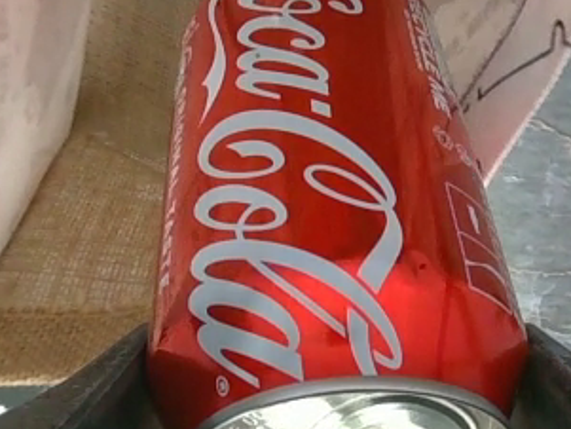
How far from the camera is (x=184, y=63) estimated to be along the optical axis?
0.166m

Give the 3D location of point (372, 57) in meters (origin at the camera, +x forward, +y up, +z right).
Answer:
(0.142, 0.030, 0.017)

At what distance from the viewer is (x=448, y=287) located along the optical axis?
0.110 metres

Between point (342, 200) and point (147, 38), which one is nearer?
point (342, 200)

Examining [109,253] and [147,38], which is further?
[147,38]

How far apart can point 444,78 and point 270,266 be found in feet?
0.228

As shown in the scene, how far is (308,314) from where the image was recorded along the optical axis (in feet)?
0.349

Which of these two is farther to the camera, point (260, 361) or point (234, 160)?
point (234, 160)

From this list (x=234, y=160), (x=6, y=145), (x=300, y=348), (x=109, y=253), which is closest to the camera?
(x=300, y=348)

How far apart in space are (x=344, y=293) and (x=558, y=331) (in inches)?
12.49

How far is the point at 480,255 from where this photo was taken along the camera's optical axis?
0.119 m

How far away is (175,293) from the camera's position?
11.8cm

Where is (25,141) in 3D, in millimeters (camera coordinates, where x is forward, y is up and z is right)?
(242, 23, -81)

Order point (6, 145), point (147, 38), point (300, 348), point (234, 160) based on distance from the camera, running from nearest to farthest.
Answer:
1. point (300, 348)
2. point (234, 160)
3. point (6, 145)
4. point (147, 38)

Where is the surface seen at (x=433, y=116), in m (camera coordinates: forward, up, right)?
(0.138, 0.018, 0.028)

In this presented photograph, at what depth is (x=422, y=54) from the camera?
153 mm

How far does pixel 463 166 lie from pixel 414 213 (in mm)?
23

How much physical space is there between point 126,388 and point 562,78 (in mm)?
257

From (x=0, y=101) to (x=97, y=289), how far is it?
62 millimetres

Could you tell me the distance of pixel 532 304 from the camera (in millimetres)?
378

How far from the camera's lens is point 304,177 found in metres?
0.119

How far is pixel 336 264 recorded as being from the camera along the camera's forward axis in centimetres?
10.8
